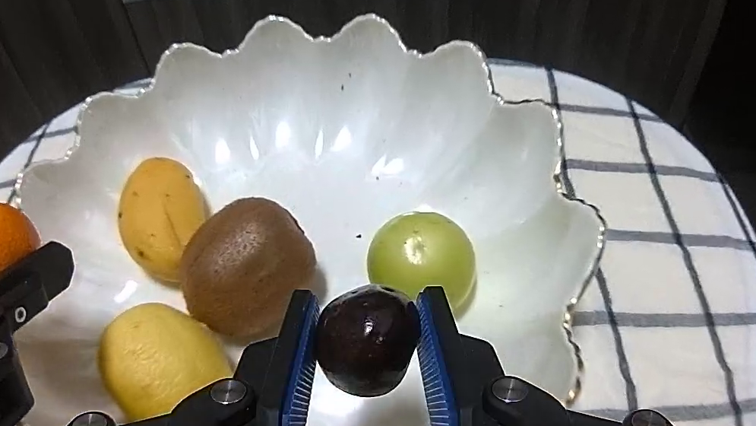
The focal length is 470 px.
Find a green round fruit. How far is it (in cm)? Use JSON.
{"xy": [421, 256], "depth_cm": 18.8}
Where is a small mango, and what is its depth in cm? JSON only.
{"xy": [161, 215], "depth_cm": 22.5}
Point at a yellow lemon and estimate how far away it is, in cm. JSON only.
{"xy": [161, 359], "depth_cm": 15.5}
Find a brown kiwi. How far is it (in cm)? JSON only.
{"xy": [248, 265], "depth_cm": 18.8}
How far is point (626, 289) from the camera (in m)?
0.22
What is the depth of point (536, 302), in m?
0.18
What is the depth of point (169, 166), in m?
0.24
